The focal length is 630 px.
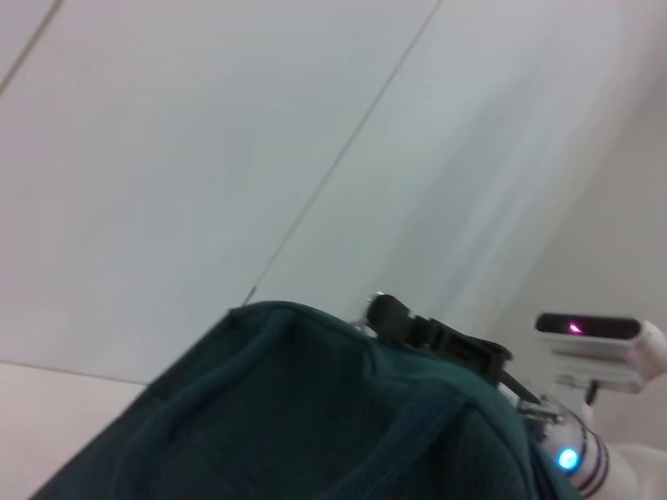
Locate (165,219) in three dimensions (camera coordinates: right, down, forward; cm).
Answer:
(-14.6, -3.1, 57.7)

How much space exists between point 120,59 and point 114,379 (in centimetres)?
31.9

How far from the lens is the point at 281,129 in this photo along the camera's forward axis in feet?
2.11

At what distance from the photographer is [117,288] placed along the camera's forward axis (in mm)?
574

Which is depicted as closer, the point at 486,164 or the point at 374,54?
the point at 374,54

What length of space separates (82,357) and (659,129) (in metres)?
1.55

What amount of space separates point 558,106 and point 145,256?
92.3cm

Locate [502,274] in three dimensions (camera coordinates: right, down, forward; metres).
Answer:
(0.414, 0.051, 1.496)

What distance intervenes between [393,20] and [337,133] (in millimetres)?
136

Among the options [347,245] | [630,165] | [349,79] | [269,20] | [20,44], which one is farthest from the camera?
[630,165]

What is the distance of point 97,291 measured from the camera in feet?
1.83

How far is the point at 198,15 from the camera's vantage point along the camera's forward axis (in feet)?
1.65

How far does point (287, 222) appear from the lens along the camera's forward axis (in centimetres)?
72.5

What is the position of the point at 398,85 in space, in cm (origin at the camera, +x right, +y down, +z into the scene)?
(8.7, -20.1, 76.5)

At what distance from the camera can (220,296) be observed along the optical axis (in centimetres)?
69.6

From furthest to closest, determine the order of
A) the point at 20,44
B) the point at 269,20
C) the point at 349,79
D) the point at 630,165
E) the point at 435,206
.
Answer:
1. the point at 630,165
2. the point at 435,206
3. the point at 349,79
4. the point at 269,20
5. the point at 20,44

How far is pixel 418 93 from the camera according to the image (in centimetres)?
80.8

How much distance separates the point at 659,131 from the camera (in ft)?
5.34

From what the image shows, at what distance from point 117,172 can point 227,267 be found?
19.4cm

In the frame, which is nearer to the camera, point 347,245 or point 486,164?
point 347,245

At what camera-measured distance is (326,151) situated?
71.8cm

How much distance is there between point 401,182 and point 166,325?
0.40 metres
